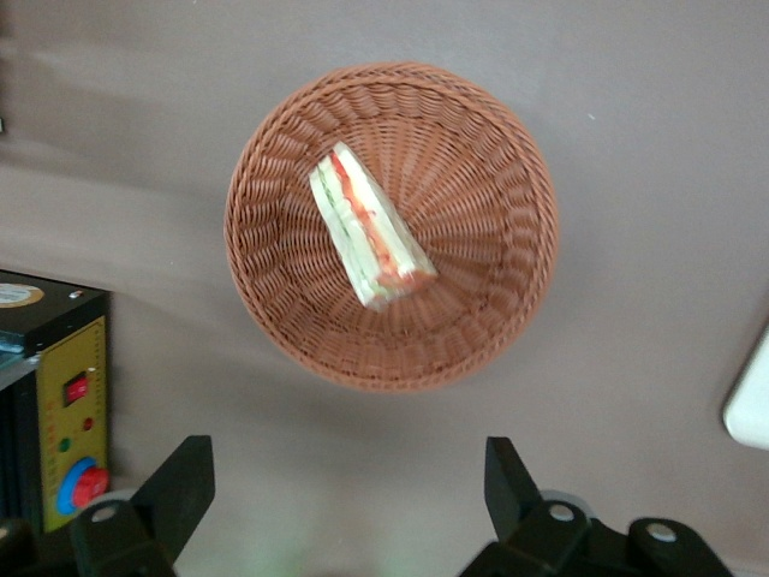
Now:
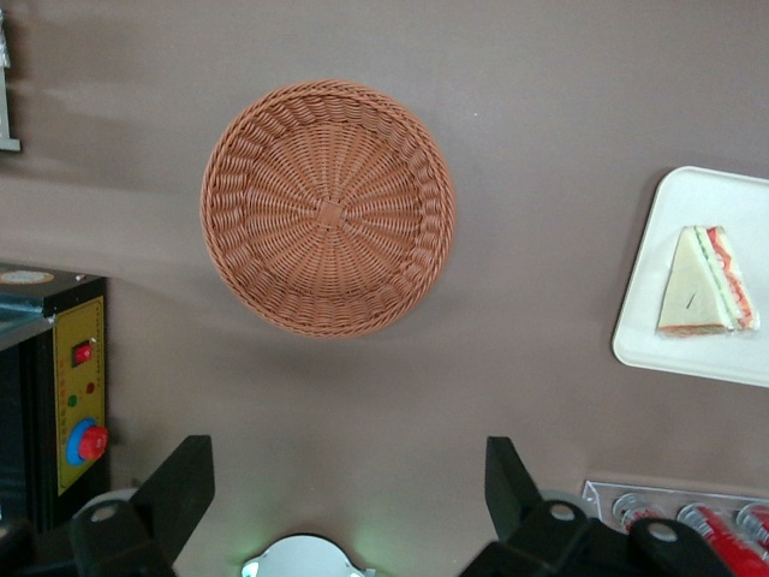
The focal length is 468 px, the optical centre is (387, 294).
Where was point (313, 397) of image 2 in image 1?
[349, 444]
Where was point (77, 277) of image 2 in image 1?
[72, 294]
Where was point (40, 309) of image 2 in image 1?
[19, 348]
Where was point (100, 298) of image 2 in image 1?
[100, 319]
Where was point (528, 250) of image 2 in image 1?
[634, 294]
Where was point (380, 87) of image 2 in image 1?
[468, 72]
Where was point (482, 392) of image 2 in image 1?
[553, 454]
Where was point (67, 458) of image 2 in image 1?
[58, 509]
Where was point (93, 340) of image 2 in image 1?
[91, 370]
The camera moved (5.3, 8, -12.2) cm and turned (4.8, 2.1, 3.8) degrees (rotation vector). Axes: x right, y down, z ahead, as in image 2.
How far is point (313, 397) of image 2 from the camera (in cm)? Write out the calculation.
In image 1: (349, 444)
Lens distortion: small
With the camera's turn undone = (349, 444) rotated by (-4.8, -2.1, -3.8) degrees = (342, 492)
Disparity in y = 492 - 397 = 95 px
Pixels from centre = 492 - 294 = 198 px
Depth = (focal length × move down - pixels from centre × move ahead) / disparity = (468 × 8 - 198 × (-12.2)) / 95 = (3744 - (-2415.6)) / 95 = 6159.6 / 95 = 64.8 cm
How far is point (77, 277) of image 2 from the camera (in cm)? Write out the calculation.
In image 1: (72, 294)
Lens distortion: small
With the camera's turn undone = (72, 294) rotated by (-4.8, -2.1, -3.8) degrees = (47, 356)
Disparity in y = 356 - 277 = 79 px
Pixels from centre = 356 - 294 = 62 px
Depth = (focal length × move down - pixels from centre × move ahead) / disparity = (468 × 8 - 62 × (-12.2)) / 79 = (3744 - (-756.4)) / 79 = 4500.4 / 79 = 57.0 cm
